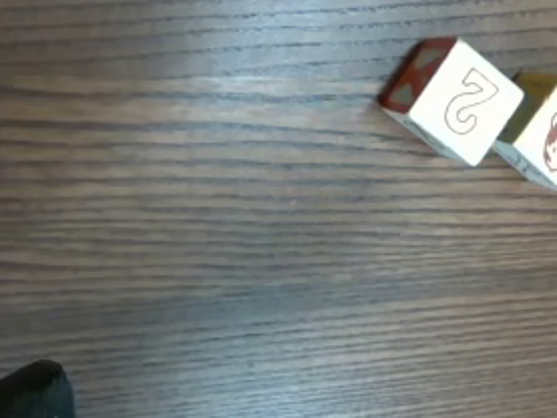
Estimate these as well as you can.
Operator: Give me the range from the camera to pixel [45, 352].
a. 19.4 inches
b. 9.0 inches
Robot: b
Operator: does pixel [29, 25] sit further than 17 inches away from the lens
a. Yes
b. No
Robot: b
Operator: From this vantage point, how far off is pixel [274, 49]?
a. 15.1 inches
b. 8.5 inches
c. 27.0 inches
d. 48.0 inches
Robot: b
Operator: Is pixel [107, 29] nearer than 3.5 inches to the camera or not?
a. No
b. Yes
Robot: a
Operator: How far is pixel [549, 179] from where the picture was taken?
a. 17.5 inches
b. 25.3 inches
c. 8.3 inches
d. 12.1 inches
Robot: c
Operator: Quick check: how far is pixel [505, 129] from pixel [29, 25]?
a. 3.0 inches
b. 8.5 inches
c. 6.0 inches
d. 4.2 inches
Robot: c
